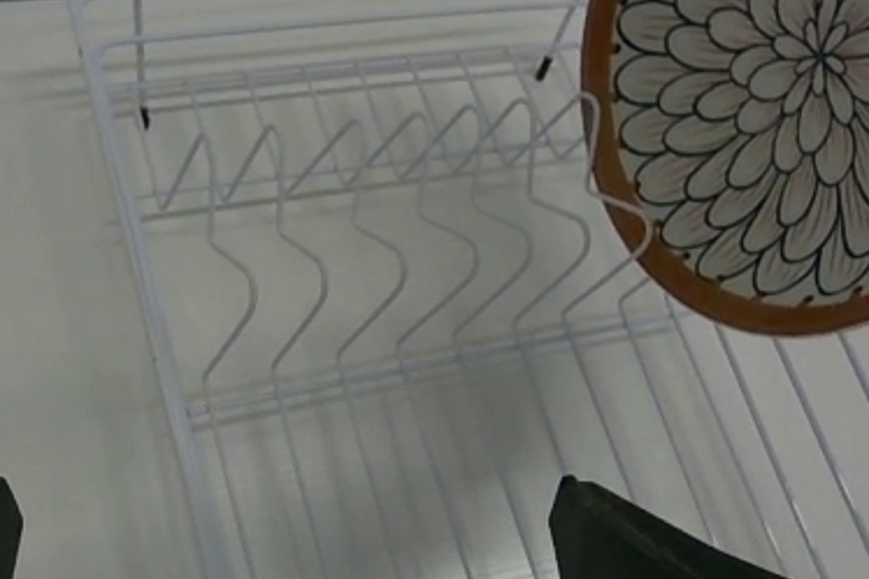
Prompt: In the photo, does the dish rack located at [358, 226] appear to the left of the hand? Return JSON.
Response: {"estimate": false}

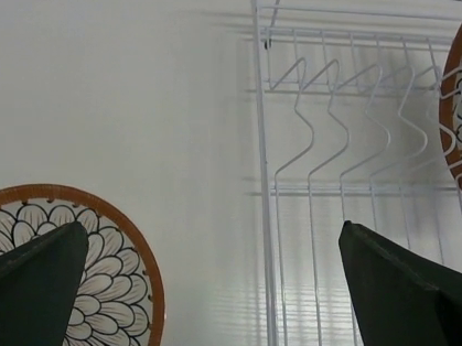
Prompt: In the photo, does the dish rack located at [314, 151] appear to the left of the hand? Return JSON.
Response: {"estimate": false}

